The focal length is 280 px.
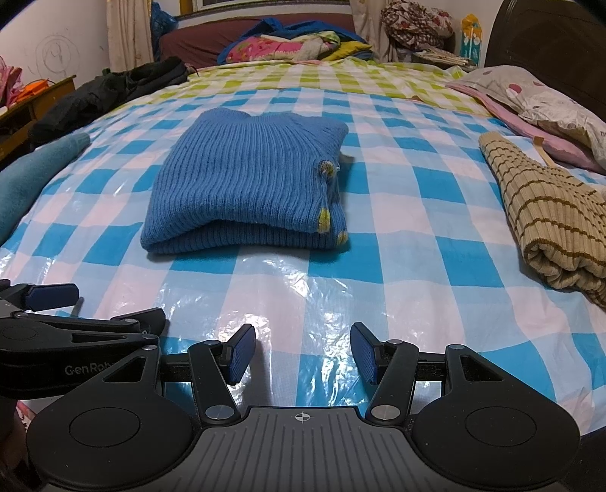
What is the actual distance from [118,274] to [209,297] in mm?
98

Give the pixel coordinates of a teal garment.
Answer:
[34, 178]

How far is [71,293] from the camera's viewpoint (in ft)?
0.57

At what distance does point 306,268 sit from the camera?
211mm

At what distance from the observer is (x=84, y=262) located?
0.702ft

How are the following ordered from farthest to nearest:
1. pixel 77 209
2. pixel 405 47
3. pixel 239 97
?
pixel 405 47
pixel 239 97
pixel 77 209

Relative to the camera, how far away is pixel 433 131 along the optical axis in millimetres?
412

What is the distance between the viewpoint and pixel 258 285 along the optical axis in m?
0.20

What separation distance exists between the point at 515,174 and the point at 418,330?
0.721 feet

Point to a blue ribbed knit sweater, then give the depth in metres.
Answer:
(250,182), 0.211 metres

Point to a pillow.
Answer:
(538,98)

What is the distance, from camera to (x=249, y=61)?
1.38 m

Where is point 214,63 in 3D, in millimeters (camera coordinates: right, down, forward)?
(-658, -1431, 1579)

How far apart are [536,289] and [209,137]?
1.151 ft

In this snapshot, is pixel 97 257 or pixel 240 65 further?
pixel 240 65

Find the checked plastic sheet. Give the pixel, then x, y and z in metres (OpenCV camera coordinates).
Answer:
(398, 242), at (0.080, -0.013, 0.227)

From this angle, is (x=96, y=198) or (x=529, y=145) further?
(x=529, y=145)

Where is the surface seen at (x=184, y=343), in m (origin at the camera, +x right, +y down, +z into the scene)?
(-0.082, 0.058, 0.170)

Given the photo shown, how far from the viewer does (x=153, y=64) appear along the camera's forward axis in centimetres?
72.2

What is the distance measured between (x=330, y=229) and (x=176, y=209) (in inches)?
4.79

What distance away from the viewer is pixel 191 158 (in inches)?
9.14
